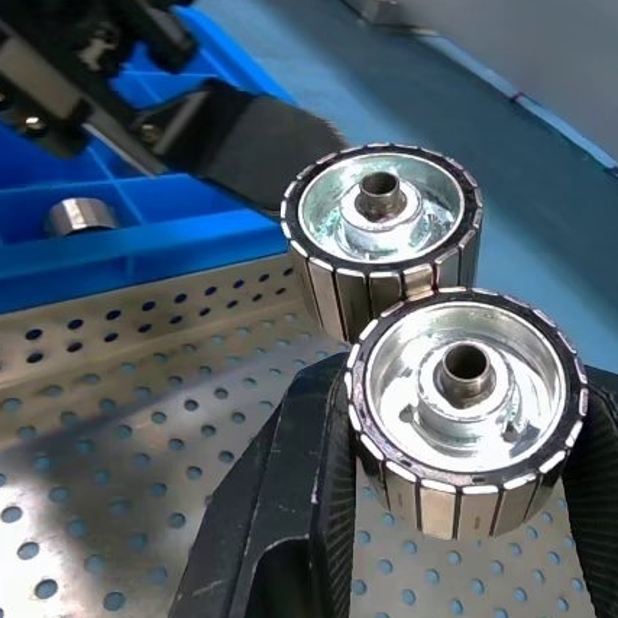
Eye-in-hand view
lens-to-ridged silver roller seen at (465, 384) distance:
8 cm
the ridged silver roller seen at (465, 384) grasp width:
3 cm
